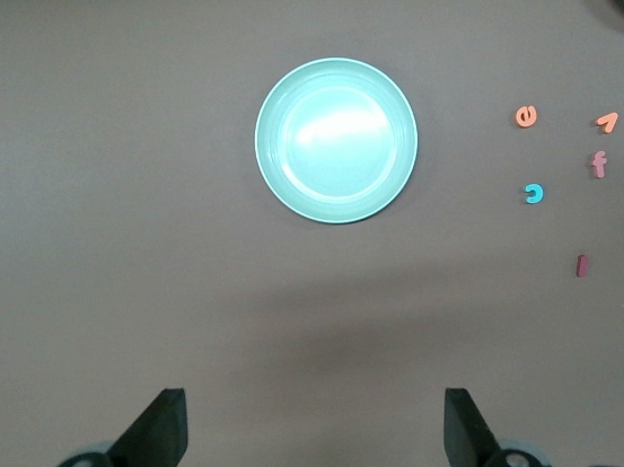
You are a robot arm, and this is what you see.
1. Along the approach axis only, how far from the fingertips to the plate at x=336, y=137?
About 0.397 m.
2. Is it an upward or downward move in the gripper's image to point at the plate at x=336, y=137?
Up.
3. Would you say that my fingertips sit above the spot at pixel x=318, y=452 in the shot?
Yes.
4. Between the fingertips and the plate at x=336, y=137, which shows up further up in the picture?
The plate at x=336, y=137.
